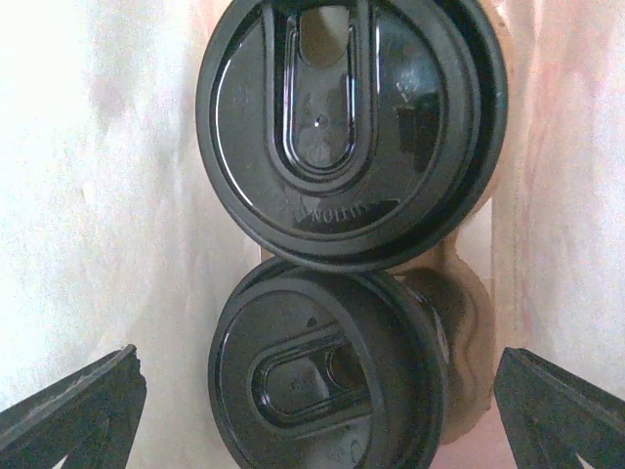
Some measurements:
**quick q: the point at 188,357 under 40 centimetres from the cam?**
yes

**Taking depth into account, what's the distance between the point at 188,357 and the point at 126,286?**
about 5.5 centimetres

**From where this photo was taken, how far away is the point at 183,250?**
about 21.5 centimetres

**how far behind the point at 89,406, depth-wise, is the point at 174,135?**
about 12.9 centimetres

